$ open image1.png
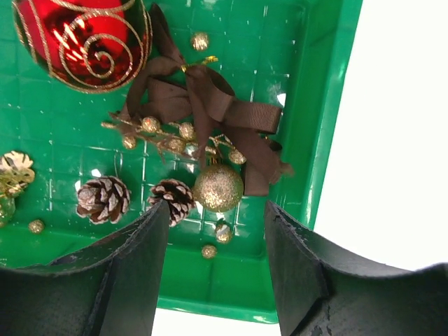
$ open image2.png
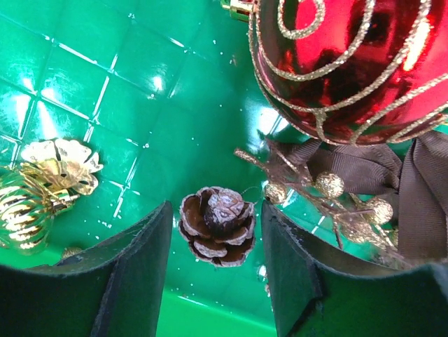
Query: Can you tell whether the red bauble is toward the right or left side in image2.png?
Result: right
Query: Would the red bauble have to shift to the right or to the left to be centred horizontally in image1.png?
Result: right
